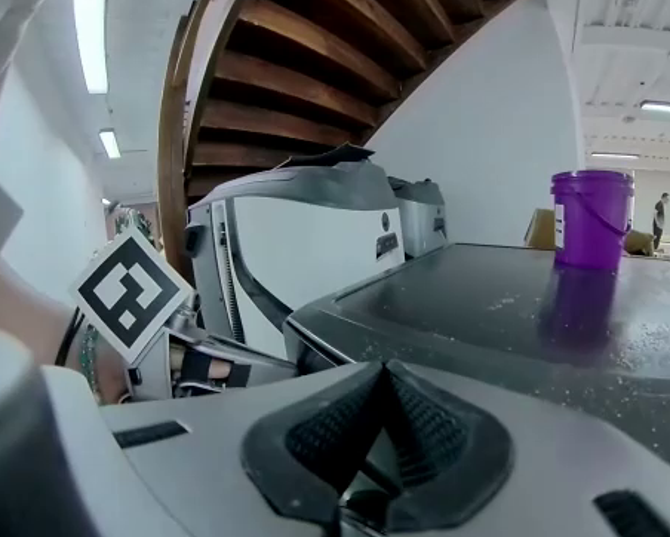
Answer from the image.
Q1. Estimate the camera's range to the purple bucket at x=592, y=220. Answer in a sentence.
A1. The depth is 205 millimeters.

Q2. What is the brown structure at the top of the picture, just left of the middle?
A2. It is the underside of a wooden staircase.

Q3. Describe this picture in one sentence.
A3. A wide-angle view past a gripper shows a dark, shiny surface with a purple bucket on it, white and grey machines behind, a wooden staircase overhead and a black-and-white square marker on the left.

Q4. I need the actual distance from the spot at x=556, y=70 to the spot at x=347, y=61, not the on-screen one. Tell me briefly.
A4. 1251 millimeters or so.

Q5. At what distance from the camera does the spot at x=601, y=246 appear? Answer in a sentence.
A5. That's 203 millimeters.

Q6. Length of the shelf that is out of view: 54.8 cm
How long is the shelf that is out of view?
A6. The shelf is 54.8 cm long.

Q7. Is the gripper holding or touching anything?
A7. No, the gripper doesn't appear to be holding or touching anything.

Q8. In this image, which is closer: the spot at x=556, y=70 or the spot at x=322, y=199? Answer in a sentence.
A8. The closer one is the spot at x=322, y=199.

